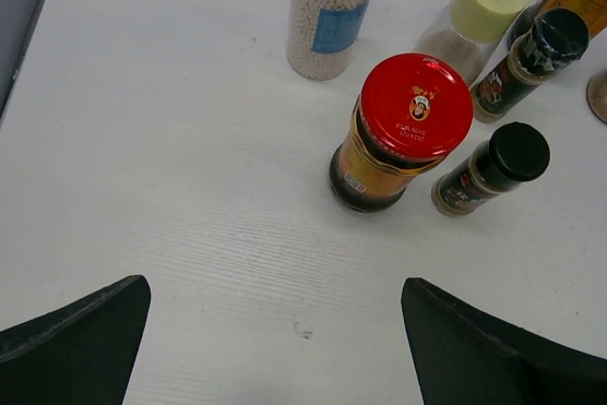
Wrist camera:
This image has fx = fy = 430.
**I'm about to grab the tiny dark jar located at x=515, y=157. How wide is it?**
about 0.035 meters

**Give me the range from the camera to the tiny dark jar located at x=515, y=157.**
about 0.269 meters

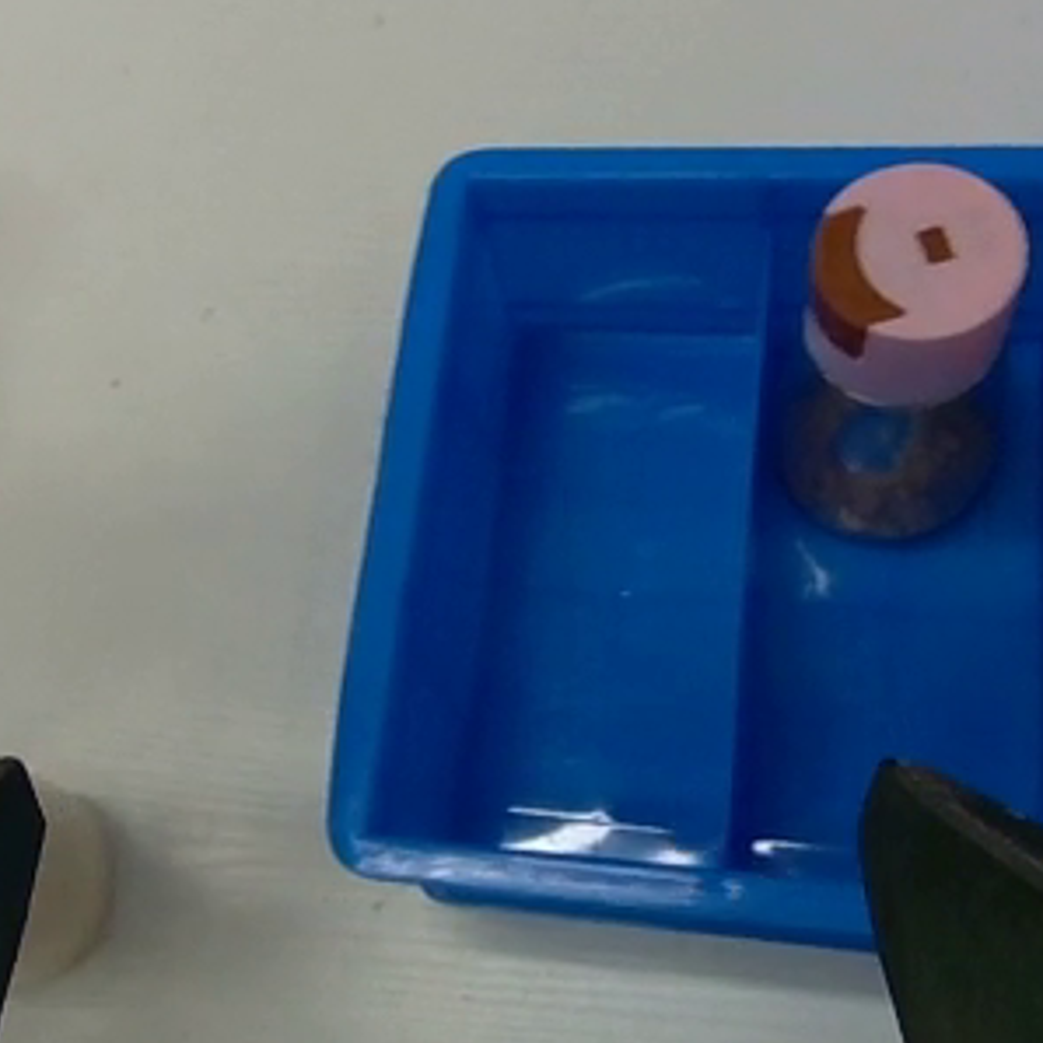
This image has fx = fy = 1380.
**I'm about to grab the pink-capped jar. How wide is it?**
about 0.042 meters

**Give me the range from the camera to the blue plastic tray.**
about 0.399 meters

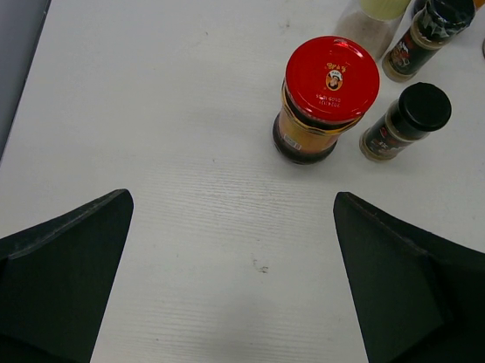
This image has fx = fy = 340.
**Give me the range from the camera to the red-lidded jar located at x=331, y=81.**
about 0.228 meters

